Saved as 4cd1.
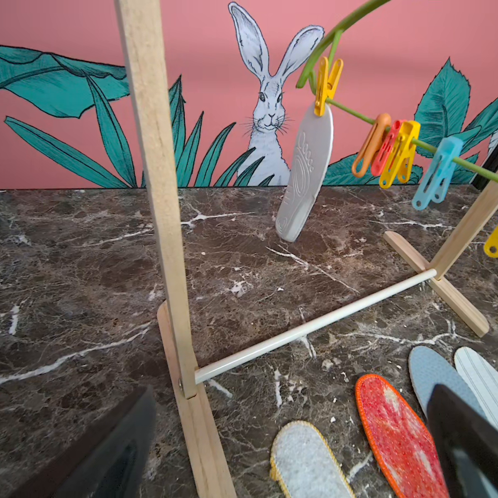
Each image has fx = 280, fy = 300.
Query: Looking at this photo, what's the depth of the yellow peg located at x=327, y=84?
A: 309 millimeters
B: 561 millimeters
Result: A
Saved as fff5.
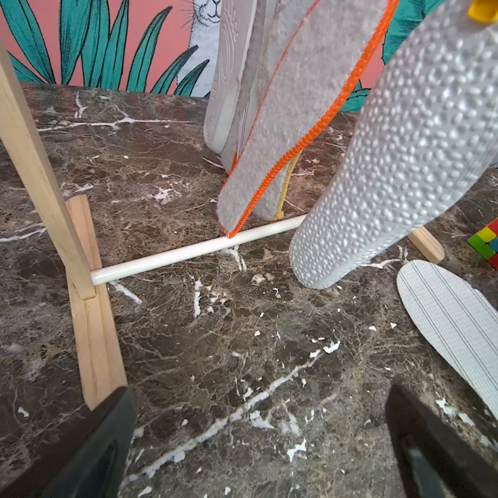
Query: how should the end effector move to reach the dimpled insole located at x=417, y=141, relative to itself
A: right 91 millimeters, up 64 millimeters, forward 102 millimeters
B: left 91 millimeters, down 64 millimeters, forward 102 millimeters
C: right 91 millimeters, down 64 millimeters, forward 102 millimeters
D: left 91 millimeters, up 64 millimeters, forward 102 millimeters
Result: A
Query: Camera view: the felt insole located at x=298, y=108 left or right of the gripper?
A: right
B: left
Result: A
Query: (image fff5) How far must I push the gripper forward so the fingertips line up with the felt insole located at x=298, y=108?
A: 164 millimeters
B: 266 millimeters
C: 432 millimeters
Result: A
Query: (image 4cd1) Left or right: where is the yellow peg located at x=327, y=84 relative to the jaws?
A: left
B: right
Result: B
